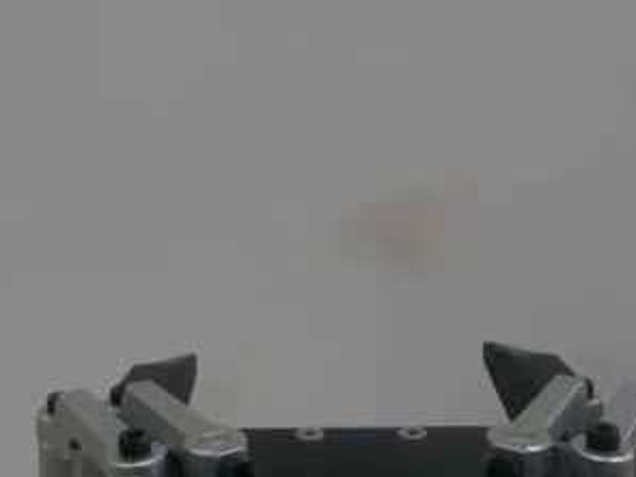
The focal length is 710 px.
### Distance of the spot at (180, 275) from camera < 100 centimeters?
yes

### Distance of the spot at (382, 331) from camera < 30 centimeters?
no

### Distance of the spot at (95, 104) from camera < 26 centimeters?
no

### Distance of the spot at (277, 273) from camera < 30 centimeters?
no

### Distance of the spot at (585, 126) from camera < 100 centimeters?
yes

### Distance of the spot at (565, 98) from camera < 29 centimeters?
no

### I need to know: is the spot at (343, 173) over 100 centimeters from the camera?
no

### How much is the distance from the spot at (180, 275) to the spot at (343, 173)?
Just about 17.3 centimeters.

